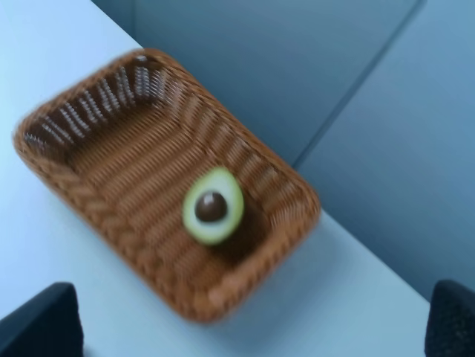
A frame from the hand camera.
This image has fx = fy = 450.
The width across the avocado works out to 7.3 cm.
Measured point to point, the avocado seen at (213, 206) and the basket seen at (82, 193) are 13.1 cm apart.
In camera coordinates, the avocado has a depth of 45.8 cm.
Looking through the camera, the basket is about 45.2 cm away.
